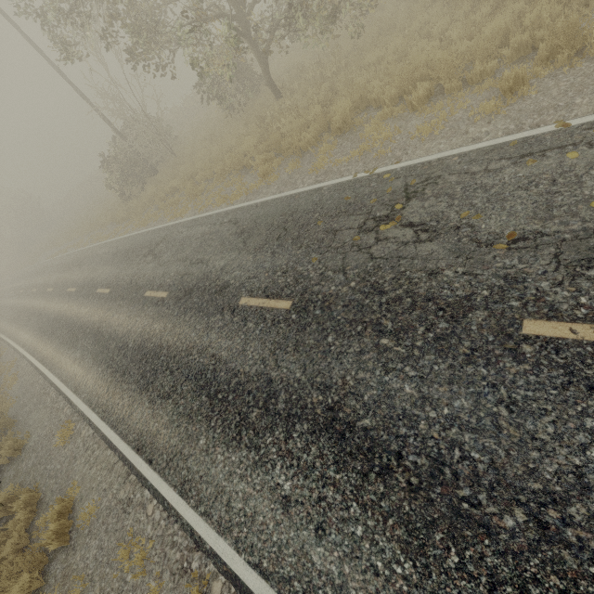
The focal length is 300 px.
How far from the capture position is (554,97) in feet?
17.0

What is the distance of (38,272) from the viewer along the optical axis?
26.3 metres

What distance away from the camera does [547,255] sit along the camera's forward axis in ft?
11.7

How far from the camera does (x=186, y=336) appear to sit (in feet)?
23.0

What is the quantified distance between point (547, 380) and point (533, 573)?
5.21 feet

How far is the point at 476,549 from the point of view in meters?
2.59

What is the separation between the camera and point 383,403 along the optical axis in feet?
12.1

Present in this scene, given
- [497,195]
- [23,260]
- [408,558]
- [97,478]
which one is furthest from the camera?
[23,260]

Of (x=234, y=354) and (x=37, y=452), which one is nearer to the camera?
(x=234, y=354)

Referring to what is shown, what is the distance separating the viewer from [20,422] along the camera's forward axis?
10.4 meters

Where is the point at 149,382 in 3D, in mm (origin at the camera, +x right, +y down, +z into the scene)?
(-3405, 1987, 6875)

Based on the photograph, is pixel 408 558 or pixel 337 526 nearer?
pixel 408 558

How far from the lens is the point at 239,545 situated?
380 cm

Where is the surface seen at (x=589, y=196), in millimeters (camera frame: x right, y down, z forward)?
(3639, -1252, 3691)

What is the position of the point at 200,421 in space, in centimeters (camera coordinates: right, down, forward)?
(-173, 223, 531)

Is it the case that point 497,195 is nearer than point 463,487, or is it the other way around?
point 463,487

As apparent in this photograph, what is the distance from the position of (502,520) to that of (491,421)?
814 mm

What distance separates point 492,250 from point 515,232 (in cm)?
36

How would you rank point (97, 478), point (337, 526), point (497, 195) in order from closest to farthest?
point (337, 526)
point (497, 195)
point (97, 478)

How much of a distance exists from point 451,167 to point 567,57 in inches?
119

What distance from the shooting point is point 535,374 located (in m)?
2.99

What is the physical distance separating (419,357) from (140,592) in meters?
5.31

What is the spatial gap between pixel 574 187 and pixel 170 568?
7.70 metres
